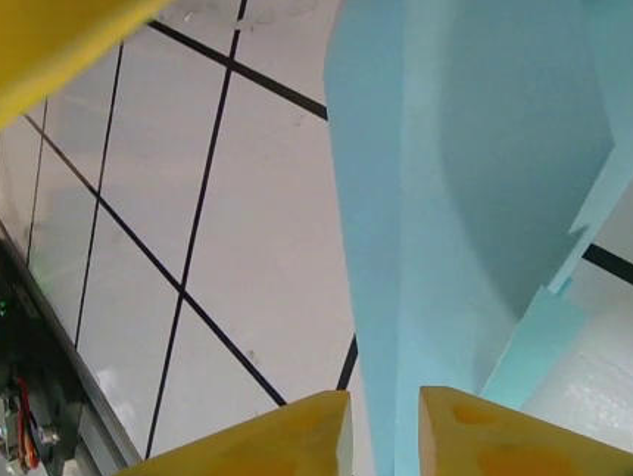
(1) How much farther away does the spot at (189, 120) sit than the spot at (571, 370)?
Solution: Around 120 millimetres.
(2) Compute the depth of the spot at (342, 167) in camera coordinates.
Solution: Around 177 millimetres.
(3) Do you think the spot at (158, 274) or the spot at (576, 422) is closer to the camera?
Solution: The spot at (576, 422).
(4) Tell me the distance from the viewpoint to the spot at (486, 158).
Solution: Around 138 millimetres.
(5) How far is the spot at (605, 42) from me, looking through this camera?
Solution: Around 114 millimetres.
